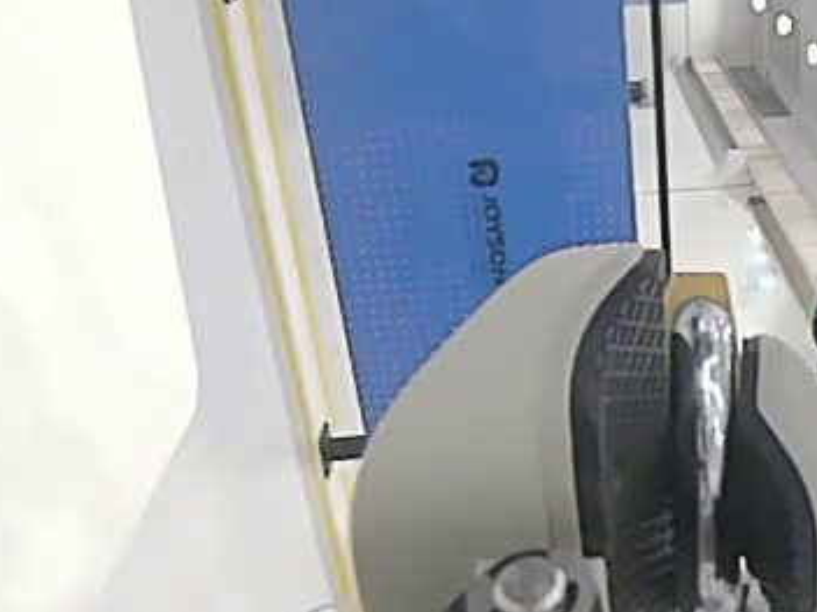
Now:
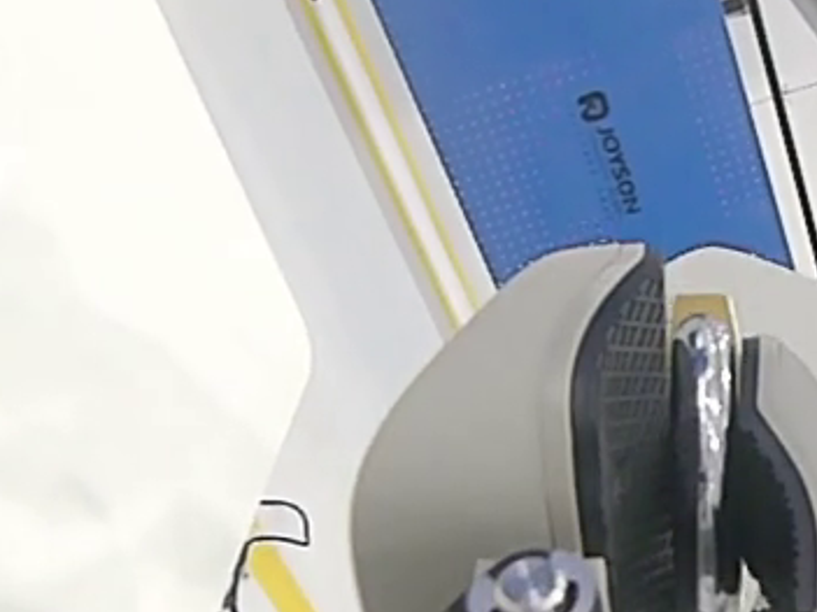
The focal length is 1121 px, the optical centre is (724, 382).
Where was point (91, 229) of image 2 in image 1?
[43, 255]
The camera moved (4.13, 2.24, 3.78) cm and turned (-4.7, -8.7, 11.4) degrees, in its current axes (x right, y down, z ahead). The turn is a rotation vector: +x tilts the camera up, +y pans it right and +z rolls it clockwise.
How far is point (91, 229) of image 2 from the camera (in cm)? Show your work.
Match in image 1: (43, 255)
Lens distortion: too large to triangulate
Estimated depth ~ 46.3 cm
